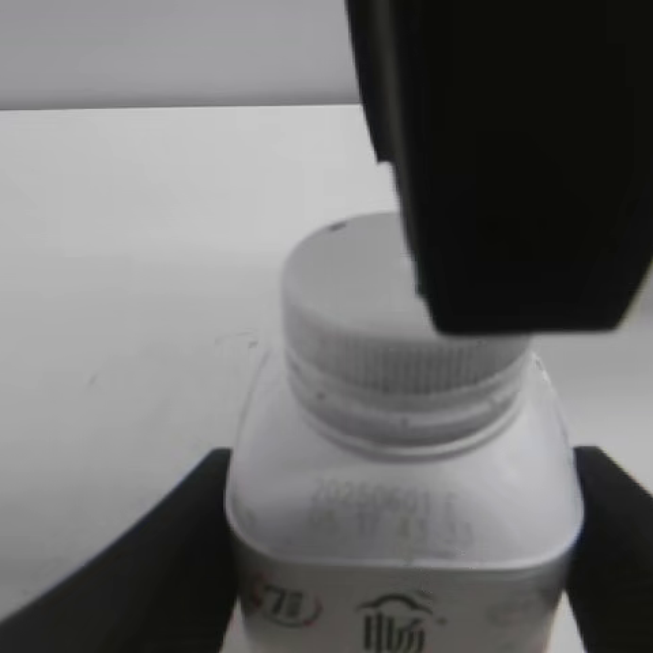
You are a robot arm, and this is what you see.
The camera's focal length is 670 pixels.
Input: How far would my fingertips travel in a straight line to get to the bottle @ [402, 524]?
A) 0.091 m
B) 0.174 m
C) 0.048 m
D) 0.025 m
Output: D)
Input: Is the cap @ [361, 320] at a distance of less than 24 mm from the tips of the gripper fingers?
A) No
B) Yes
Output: A)
